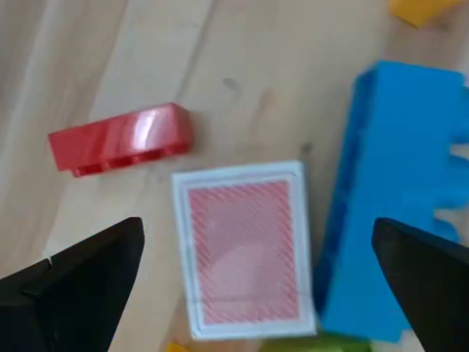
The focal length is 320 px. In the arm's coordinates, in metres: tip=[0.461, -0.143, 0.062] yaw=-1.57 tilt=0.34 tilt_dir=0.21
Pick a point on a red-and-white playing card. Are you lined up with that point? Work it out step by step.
Red-and-white playing card: at (243, 247)
Where the gripper would land: (260, 214)
Offset right in the image ≈ -0.009 m
Offset up in the image ≈ -0.018 m
Image right, in the arm's axes = (cos(yaw), sin(yaw)) = (cos(-1.57), sin(-1.57)) = (0.001, -1.000)
Image up, in the arm's axes = (-sin(yaw), cos(yaw)) = (1.000, 0.001)
Move = offset right · image right + offset up · image up = -0.009 · (0.001, -1.000) + (-0.018) · (1.000, 0.001) = (-0.018, 0.009) m
Target = tip + move = (0.461, -0.143) + (-0.018, 0.009) = (0.443, -0.134) m
Length of the move = √((-0.018)² + 0.009²) = 0.02012 m
Lined up (within 0.02 m)? 0.02012 ≥ 0.02, so no
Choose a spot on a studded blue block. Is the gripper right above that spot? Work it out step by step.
Studded blue block: at (403, 186)
Where the gripper would land: (260, 214)
Offset right in the image ≈ 0.066 m
Offset up in the image ≈ 0.015 m
Image right, in the arm's axes = (cos(yaw), sin(yaw)) = (cos(-1.57), sin(-1.57)) = (0.001, -1.000)
Image up, in the arm's axes = (-sin(yaw), cos(yaw)) = (1.000, 0.001)
Move = offset right · image right + offset up · image up = 0.066 · (0.001, -1.000) + 0.015 · (1.000, 0.001) = (0.015, -0.066) m
Target = tip + move = (0.461, -0.143) + (0.015, -0.066) = (0.476, -0.209) m
Length of the move = √(0.015² + (-0.066)²) = 0.068 m
Lined up (within 0.02 m)? 0.068 ≥ 0.02, so no
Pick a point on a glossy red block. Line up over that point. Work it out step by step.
Glossy red block: at (121, 140)
Where the gripper would land: (260, 214)
Offset right in the image ≈ -0.066 m
Offset up in the image ≈ 0.037 m
Image right, in the arm's axes = (cos(yaw), sin(yaw)) = (cos(-1.57), sin(-1.57)) = (0.001, -1.000)
Image up, in the arm's axes = (-sin(yaw), cos(yaw)) = (1.000, 0.001)
Move = offset right · image right + offset up · image up = -0.066 · (0.001, -1.000) + 0.037 · (1.000, 0.001) = (0.037, 0.066) m
Target = tip + move = (0.461, -0.143) + (0.037, 0.066) = (0.498, -0.077) m
Length of the move = √(0.037² + 0.066²) = 0.076 m
Lined up before moving (within 0.02 m)? 0.076 ≥ 0.02, so no
